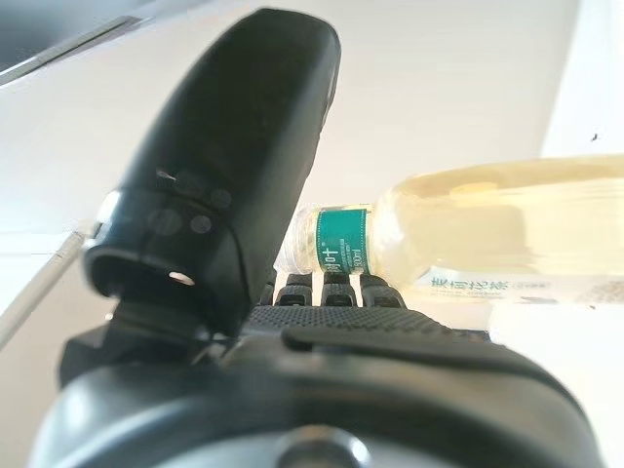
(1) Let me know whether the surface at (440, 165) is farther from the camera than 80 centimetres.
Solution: No.
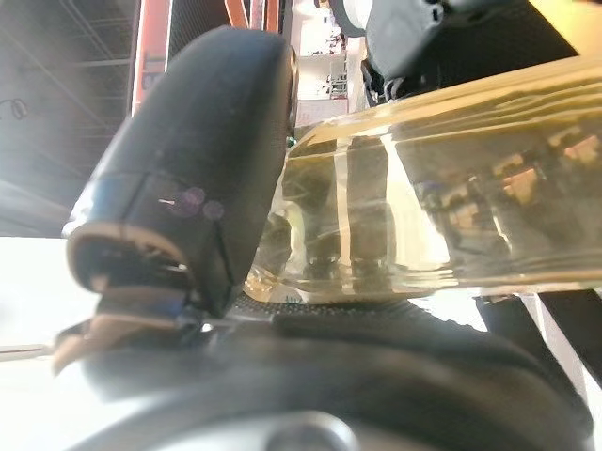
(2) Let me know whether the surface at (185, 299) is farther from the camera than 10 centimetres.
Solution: No.
